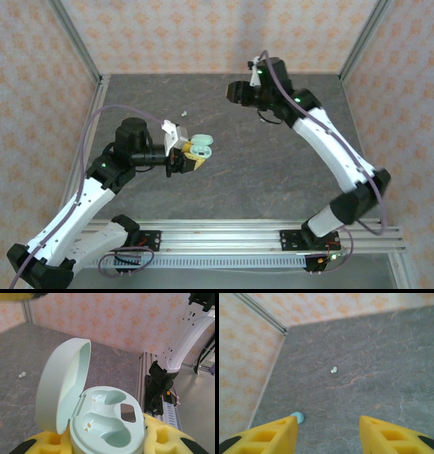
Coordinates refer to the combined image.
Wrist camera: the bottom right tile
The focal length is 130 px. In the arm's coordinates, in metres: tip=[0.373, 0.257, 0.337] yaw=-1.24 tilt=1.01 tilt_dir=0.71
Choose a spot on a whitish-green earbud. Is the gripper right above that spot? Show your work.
Whitish-green earbud: at (334, 369)
Spot straight below the gripper: (389, 431)
Gap right in the picture: about -0.146 m
Gap up in the picture: about 0.211 m
Picture right, in the arm's axes = (cos(yaw), sin(yaw)) = (cos(-1.24), sin(-1.24)) = (0.325, -0.946)
Picture up, in the arm's axes = (-sin(yaw), cos(yaw)) = (0.946, 0.325)
Move = gap right * picture right + gap up * picture up = -0.146 * (0.325, -0.946) + 0.211 * (0.946, 0.325) = (0.152, 0.207) m
Goal = tip + move = (0.373, 0.257) + (0.152, 0.207) = (0.525, 0.464) m
Distance to move = sqrt(0.152^2 + 0.207^2) = 0.257 m
Lined up (within 0.02 m)? 0.257 >= 0.02, so no
